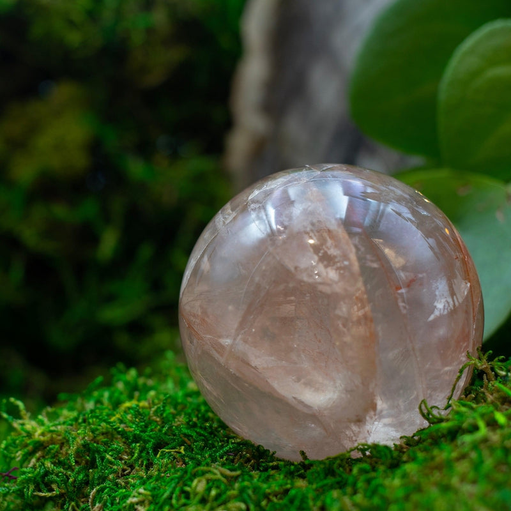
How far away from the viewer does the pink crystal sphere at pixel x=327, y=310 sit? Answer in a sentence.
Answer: The estimated depth of the pink crystal sphere at pixel x=327, y=310 from the camera is 15.9 centimetres.
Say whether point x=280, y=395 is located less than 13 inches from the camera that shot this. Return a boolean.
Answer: True
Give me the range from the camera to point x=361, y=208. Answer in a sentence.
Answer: From where the picture was taken, point x=361, y=208 is about 16.5 centimetres away.
